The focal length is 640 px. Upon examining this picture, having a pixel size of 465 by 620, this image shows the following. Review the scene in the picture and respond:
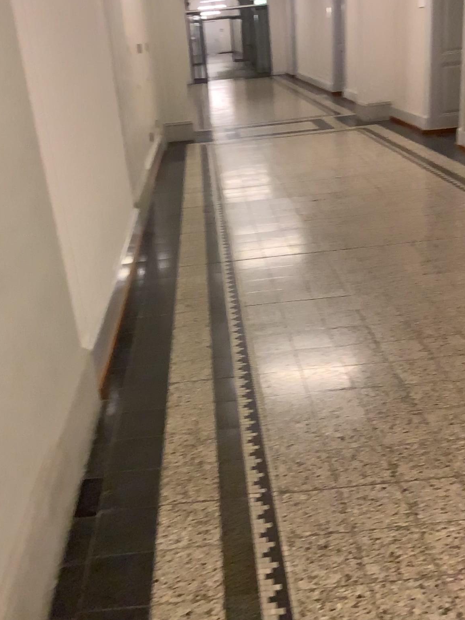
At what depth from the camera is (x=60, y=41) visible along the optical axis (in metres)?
2.72

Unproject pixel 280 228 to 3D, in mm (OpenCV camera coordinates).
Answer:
(360, -624, 4856)

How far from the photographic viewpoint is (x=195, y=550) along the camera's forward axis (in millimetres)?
1970

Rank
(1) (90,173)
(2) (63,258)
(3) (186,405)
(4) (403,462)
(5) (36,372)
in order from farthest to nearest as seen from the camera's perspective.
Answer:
(1) (90,173) → (3) (186,405) → (2) (63,258) → (4) (403,462) → (5) (36,372)

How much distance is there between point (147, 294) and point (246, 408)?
4.84 ft

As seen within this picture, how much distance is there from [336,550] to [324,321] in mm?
1580

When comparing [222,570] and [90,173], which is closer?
[222,570]

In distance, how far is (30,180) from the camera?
6.90 ft

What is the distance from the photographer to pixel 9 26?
1914 mm

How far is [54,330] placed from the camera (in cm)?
223

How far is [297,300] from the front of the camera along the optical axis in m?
3.63

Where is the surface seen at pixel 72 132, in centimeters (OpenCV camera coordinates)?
(-75, -83, 295)

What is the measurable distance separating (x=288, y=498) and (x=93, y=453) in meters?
0.76

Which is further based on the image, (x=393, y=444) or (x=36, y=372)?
(x=393, y=444)

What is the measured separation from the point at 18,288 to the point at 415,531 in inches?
54.4

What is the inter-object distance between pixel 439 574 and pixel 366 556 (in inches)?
7.9

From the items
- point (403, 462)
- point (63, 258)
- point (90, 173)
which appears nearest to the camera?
point (403, 462)

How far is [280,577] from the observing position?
72.8 inches

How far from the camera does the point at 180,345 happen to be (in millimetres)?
3242

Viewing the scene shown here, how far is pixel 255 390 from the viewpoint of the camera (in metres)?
2.79

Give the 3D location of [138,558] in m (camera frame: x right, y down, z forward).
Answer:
(-0.28, 0.74, 1.95)

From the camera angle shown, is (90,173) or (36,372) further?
(90,173)

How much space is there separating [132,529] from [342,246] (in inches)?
110
